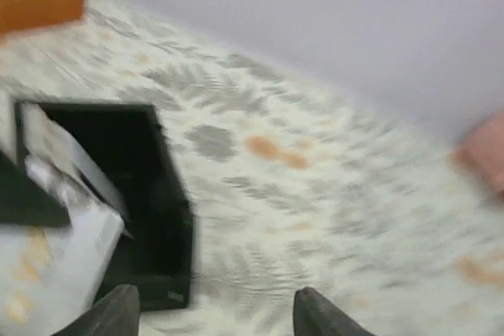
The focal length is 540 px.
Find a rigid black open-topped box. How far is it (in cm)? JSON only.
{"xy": [115, 129], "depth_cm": 46.9}
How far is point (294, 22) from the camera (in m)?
0.716
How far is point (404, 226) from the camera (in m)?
0.586
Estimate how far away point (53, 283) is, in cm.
23.6
